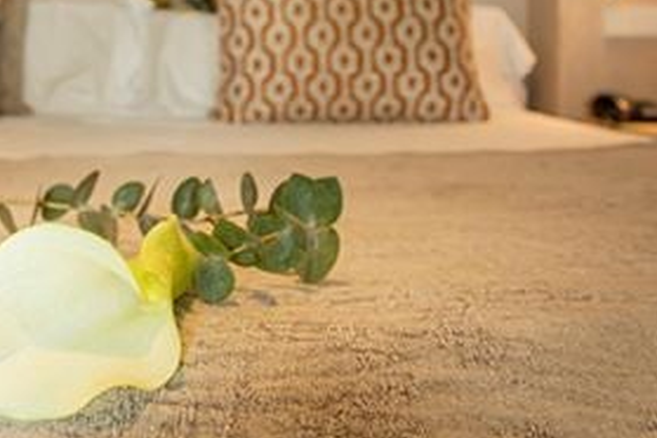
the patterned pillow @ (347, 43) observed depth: 6 feet.
